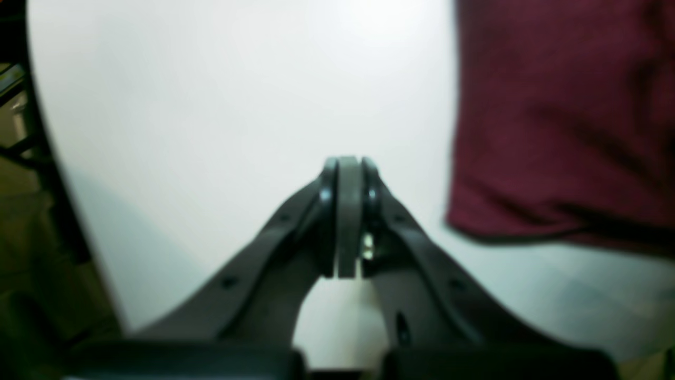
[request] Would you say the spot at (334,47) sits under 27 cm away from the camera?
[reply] yes
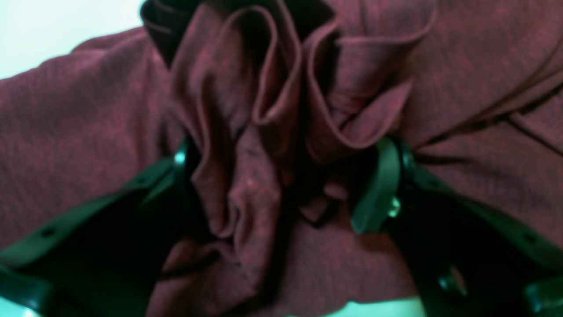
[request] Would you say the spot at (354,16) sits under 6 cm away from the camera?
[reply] no
